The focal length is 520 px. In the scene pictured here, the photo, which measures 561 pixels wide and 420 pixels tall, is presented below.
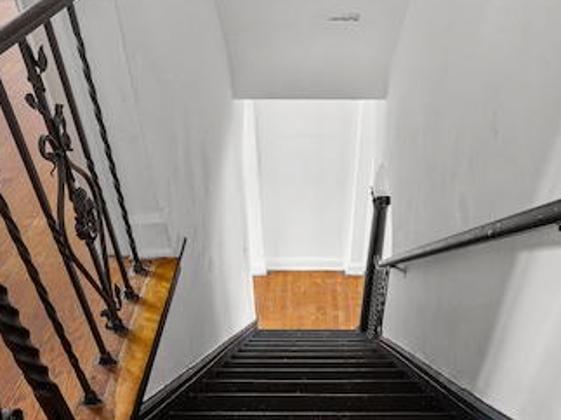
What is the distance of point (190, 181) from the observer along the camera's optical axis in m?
2.27

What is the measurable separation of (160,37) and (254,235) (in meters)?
4.39

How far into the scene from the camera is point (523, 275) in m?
1.26

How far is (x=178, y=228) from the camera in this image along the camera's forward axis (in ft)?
6.54

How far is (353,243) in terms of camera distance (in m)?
6.14

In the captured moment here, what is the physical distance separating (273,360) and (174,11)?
2132 mm

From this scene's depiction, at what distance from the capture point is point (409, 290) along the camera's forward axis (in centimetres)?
302

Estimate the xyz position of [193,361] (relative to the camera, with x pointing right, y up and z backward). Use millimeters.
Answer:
(-398, -708, -2372)

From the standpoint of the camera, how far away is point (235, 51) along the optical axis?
3683 millimetres

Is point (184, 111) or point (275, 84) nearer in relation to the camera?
point (184, 111)

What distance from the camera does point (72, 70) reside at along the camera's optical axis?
1517 mm

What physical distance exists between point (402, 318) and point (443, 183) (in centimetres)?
135

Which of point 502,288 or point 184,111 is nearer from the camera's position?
point 502,288

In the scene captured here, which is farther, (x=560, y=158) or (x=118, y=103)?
(x=118, y=103)

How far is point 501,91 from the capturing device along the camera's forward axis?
1466 millimetres

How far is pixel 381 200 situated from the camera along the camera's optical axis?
4.46 meters

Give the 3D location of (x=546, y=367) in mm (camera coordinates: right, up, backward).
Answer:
(592, -350, -1095)

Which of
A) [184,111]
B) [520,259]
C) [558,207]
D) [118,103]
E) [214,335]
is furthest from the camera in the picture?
[214,335]

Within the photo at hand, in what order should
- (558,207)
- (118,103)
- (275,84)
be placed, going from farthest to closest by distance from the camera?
1. (275,84)
2. (118,103)
3. (558,207)

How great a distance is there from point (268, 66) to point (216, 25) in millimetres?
609

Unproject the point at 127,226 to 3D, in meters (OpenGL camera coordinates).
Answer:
(-0.50, -0.06, -1.76)

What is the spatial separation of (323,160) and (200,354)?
11.5ft

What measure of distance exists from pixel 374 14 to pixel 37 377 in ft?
9.66
